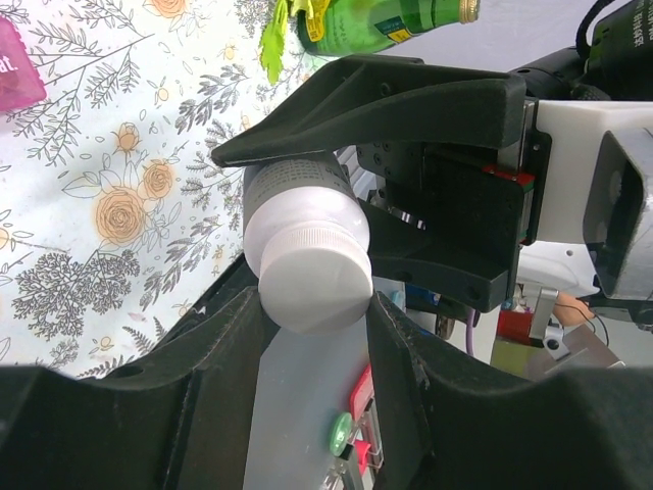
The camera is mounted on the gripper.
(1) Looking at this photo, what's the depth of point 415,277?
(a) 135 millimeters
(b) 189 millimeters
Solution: b
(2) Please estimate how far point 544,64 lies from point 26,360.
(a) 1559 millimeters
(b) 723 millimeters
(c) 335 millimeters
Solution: c
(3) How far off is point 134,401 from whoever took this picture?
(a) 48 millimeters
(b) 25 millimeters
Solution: a
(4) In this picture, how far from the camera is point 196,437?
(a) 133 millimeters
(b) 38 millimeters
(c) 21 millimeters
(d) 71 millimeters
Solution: d
